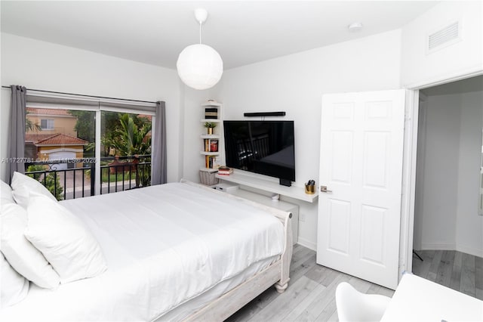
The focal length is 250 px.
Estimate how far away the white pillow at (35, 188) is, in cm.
199.8
